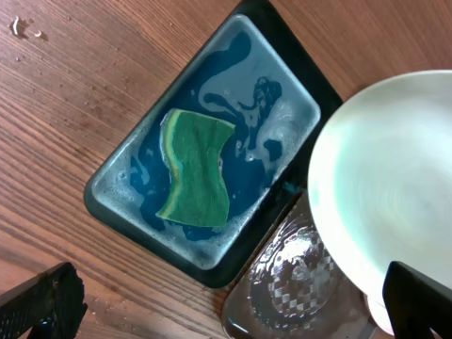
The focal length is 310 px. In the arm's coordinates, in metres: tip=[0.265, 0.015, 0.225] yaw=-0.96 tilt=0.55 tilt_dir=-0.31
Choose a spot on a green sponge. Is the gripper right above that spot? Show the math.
Green sponge: pixel (197, 133)
Going straight down, the gripper lands at: (128, 174)
Error right in the picture ≈ 0.072 m
Error up in the picture ≈ 0.041 m
Picture right, in the arm's axes = (cos(yaw), sin(yaw)) = (cos(-0.96), sin(-0.96)) = (0.574, -0.819)
Picture up, in the arm's axes = (-sin(yaw), cos(yaw)) = (0.819, 0.574)
Move = error right × picture right + error up × picture up = 0.072 × (0.574, -0.819) + 0.041 × (0.819, 0.574) = (0.075, -0.035) m
Goal = tip + move = (0.265, 0.015) + (0.075, -0.035) = (0.340, -0.020) m
Length of the move = √(0.075² + (-0.035)²) = 0.083 m
Lined up (within 0.02 m)? 0.083 ≥ 0.02, so no
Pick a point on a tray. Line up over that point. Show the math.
Tray: pixel (251, 83)
Going straight down, the gripper lands at: (128, 174)
Error right in the picture ≈ 0.140 m
Error up in the picture ≈ 0.099 m
Picture right, in the arm's axes = (cos(yaw), sin(yaw)) = (cos(-0.96), sin(-0.96)) = (0.574, -0.819)
Picture up, in the arm's axes = (-sin(yaw), cos(yaw)) = (0.819, 0.574)
Move = error right × picture right + error up × picture up = 0.140 × (0.574, -0.819) + 0.099 × (0.819, 0.574) = (0.161, -0.058) m
Goal = tip + move = (0.265, 0.015) + (0.161, -0.058) = (0.426, -0.043) m
Length of the move = √(0.161² + (-0.058)²) = 0.171 m
Lined up to begin with (within 0.02 m)? 0.171 ≥ 0.02, so no
